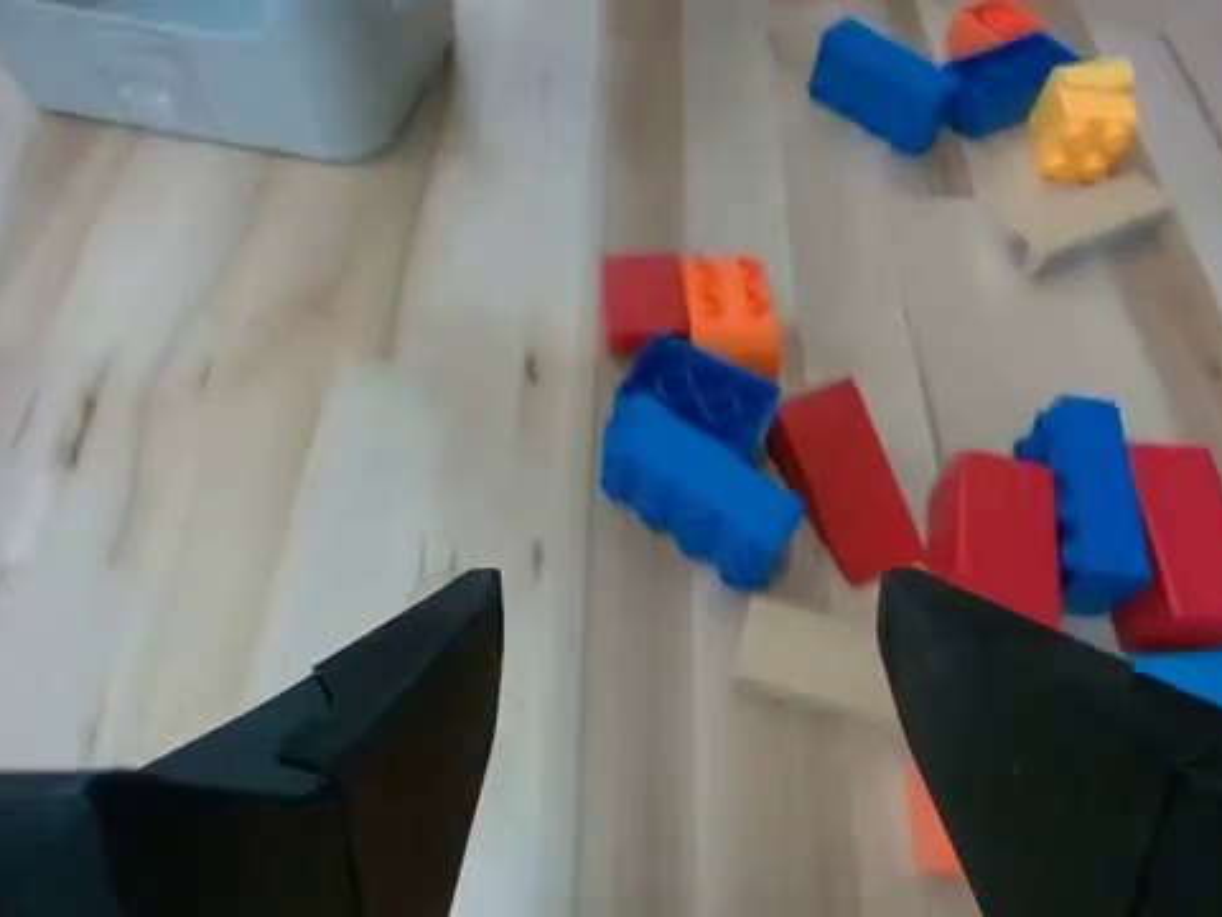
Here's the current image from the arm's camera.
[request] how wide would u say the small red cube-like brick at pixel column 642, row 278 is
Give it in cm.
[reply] 3.0
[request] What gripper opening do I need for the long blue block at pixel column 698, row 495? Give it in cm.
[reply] 3.4
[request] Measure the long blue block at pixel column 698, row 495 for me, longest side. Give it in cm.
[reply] 6.4
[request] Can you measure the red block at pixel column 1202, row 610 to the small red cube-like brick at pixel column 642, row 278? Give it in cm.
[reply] 20.5
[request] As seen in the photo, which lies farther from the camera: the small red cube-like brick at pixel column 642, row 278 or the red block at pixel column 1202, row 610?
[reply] small red cube-like brick
